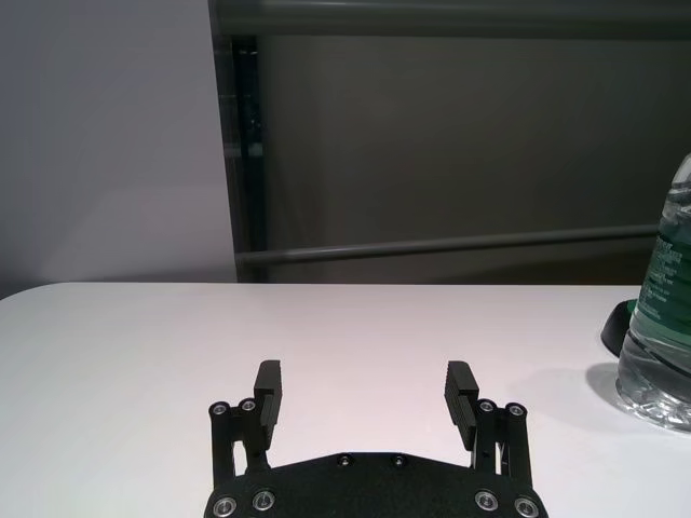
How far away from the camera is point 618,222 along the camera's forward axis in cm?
99.0

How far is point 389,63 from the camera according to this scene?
803 millimetres

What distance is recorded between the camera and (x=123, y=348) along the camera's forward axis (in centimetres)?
37.5

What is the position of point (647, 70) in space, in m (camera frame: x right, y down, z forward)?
(0.634, -0.390, 0.871)

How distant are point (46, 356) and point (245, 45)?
638 mm

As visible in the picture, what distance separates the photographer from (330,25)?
1.909 ft

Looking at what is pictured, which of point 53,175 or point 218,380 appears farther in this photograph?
point 53,175

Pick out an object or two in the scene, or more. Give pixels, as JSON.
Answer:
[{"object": "tall clear water bottle", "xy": [659, 313]}]

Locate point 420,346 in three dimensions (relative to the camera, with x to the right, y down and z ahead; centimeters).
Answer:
(6.9, 7.8, 37.2)

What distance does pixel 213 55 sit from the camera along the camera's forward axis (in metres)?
0.442

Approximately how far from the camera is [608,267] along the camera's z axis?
101.7 centimetres

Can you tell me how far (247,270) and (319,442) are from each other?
403mm

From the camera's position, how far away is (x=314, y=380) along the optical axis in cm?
32.9

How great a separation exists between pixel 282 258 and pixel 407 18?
0.410m

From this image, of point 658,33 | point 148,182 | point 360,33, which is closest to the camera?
point 148,182

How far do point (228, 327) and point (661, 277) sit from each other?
342 millimetres

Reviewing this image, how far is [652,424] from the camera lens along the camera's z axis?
0.277 meters

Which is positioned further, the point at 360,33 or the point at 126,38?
the point at 360,33
